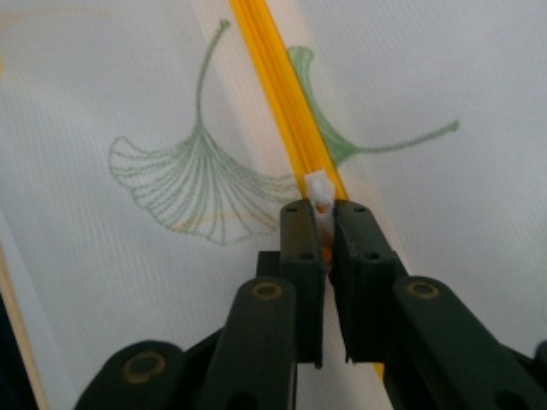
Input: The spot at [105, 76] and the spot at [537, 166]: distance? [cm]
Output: 15.0 cm.
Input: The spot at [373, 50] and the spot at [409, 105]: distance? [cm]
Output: 2.2 cm.
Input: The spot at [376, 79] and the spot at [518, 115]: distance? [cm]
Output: 5.3 cm.
